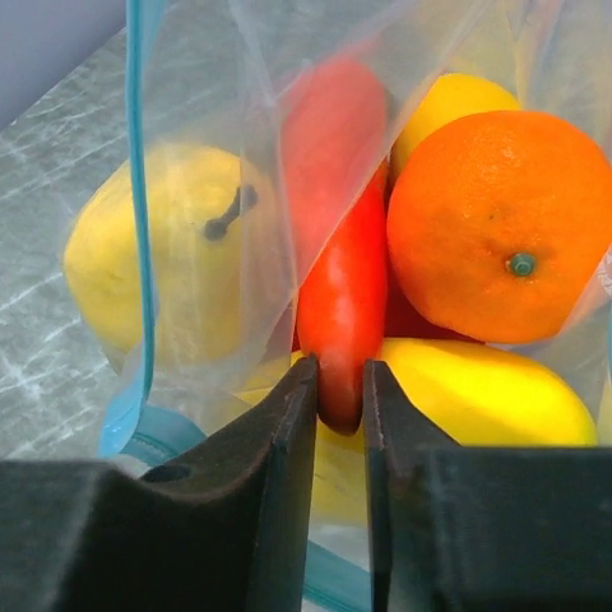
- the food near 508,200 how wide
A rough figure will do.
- 60 millimetres
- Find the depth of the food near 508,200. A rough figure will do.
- 148 millimetres
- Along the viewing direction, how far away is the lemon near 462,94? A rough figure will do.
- 190 millimetres
